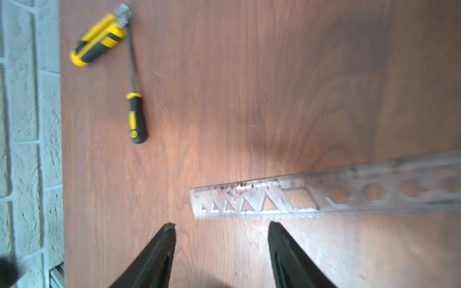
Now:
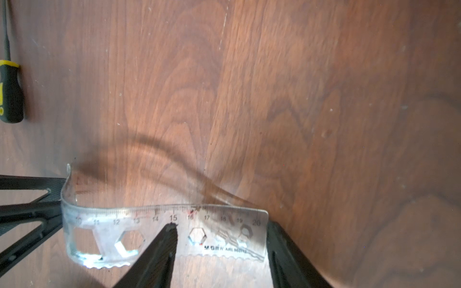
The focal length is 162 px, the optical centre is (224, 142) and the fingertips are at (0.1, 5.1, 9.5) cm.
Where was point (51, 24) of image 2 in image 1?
[174, 55]
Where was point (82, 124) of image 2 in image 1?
[208, 134]
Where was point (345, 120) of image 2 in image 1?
out of view
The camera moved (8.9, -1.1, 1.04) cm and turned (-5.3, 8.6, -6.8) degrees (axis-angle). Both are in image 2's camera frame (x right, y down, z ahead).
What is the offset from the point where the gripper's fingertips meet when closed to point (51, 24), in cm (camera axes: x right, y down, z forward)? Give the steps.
In image 1: (174, 55)
Lens distortion: small
Without the rotation = (174, 55) rotated by (5.3, -8.6, 6.8) degrees = (155, 21)
Parallax in x = 155 - 51 = 104 px
Pixels from centre = 155 - 224 = -69 px
Depth = (focal length * move right - pixels from centre * move ahead) / parallax = (162 * 8.9 - (-69) * 1.04) / 104 = (1441.8 - (-71.76)) / 104 = 1513.56 / 104 = 14.6 cm
Right of the camera ~ -15.7 cm
Down from the camera ~ -10.0 cm
From the fingertips = (right, down, depth) - fingertips = (-15.7, -10.0, 14.6) - (0.1, 5.1, 9.5) = (-15.8, -15.1, 5.1) cm
Would the fingertips close on that exact spot? no
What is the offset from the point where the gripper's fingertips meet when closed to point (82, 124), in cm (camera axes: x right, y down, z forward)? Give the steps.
In image 1: (208, 134)
Lens distortion: small
Without the rotation = (208, 134) rotated by (5.3, -8.6, 6.8) degrees = (185, 115)
Parallax in x = 185 - 82 = 103 px
Pixels from centre = 185 - 224 = -39 px
Depth = (focal length * move right - pixels from centre * move ahead) / parallax = (162 * 8.9 - (-39) * 1.04) / 103 = (1441.8 - (-40.56)) / 103 = 1482.36 / 103 = 14.4 cm
Right of the camera = (x - centre x) * depth / focal length = (82 - 224) * 14.4 / 162 = -12.6 cm
Down from the camera = (y - centre y) * depth / focal length = (124 - 142) * 14.4 / 162 = -1.6 cm
From the fingertips = (right, down, depth) - fingertips = (-12.6, -1.6, 14.4) - (0.1, 5.1, 9.5) = (-12.7, -6.7, 4.9) cm
Would the fingertips close on that exact spot? no
